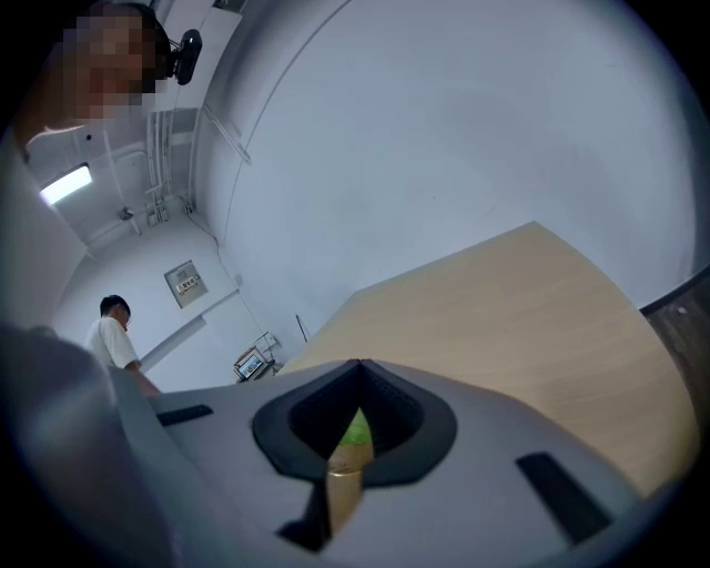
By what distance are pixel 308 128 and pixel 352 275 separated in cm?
85.4

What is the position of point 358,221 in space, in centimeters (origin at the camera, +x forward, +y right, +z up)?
(80.7, 0.7, 29.9)

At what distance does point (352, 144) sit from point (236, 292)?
2437 mm

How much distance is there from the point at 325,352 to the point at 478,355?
1.547ft

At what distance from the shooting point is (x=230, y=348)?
6.360ft

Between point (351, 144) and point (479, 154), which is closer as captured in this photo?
point (479, 154)

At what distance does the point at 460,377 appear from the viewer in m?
0.209

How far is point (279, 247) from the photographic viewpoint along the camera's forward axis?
4.144 feet

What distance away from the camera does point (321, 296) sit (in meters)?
1.287

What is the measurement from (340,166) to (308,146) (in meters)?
0.231

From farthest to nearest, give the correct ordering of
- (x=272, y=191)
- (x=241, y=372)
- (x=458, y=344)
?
(x=241, y=372) → (x=272, y=191) → (x=458, y=344)

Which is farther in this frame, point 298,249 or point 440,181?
point 298,249

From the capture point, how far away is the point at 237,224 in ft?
4.759

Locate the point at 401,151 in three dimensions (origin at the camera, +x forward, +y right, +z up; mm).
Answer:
(553, 172, 512)

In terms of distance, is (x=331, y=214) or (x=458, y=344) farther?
(x=331, y=214)

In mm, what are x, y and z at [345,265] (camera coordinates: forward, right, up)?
(997, -71, 94)

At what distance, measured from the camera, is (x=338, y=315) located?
84.4cm

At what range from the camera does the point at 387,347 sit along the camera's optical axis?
1.281 ft

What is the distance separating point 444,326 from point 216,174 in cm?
225.3

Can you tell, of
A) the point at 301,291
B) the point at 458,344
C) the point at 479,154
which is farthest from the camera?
the point at 301,291

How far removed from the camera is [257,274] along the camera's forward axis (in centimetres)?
170.5

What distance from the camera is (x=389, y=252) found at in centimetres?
80.9

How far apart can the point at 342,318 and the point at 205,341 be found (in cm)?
230.8
